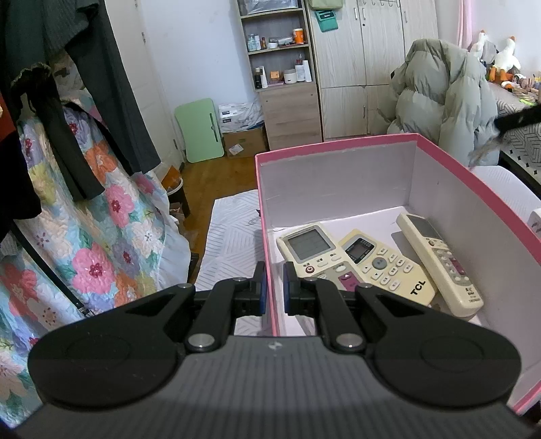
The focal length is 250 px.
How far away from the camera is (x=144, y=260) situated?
2.909 feet

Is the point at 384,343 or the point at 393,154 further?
the point at 393,154

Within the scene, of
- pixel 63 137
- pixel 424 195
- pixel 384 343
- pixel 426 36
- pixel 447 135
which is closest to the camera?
pixel 384 343

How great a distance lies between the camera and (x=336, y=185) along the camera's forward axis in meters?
0.294

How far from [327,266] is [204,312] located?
0.156 metres

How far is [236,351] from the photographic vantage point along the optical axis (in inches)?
2.23

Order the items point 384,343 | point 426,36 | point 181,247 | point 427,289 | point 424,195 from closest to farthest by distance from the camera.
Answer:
point 384,343 → point 427,289 → point 424,195 → point 181,247 → point 426,36

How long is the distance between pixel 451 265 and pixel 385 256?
0.074 m

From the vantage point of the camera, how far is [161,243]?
96.6 cm

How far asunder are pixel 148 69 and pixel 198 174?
103.7cm

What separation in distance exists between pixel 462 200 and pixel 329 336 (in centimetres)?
22.7

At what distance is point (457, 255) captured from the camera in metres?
0.217

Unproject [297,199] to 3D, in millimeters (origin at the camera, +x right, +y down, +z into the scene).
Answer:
(29, -12, 301)

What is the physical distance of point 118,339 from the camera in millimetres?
52

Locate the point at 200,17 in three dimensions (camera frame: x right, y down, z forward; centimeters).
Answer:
(-58.8, -156.5, 155.3)

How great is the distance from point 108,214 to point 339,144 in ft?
2.756

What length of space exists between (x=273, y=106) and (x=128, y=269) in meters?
1.536

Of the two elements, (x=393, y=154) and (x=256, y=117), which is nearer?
(x=393, y=154)

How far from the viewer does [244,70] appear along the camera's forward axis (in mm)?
1873

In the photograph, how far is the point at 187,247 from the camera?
3.760 feet

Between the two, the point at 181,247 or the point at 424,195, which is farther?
the point at 181,247

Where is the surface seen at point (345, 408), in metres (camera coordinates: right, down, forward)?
(0.014, 0.040, 0.037)

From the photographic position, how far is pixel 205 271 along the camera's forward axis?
0.281 metres
